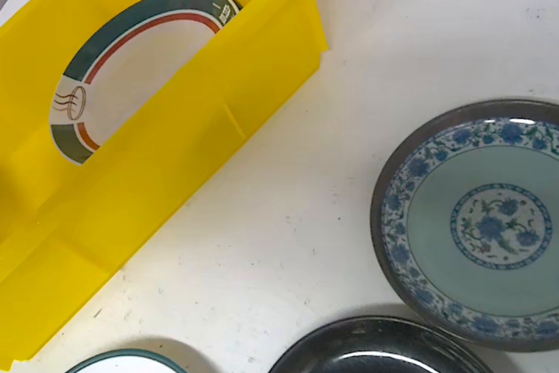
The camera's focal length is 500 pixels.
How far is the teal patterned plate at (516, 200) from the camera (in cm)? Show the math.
Physical size ≈ 14.8 cm
Opposite edges: (481, 343), (557, 105)
Size in the image = √((557 − 481)² + (343 − 105)²) = 250 px
Distance = focal length × physical size / size in the image = 500 × 14.8 / 250 = 29.6 cm
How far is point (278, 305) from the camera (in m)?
0.33
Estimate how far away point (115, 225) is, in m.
0.37
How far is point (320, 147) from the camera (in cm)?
38.3
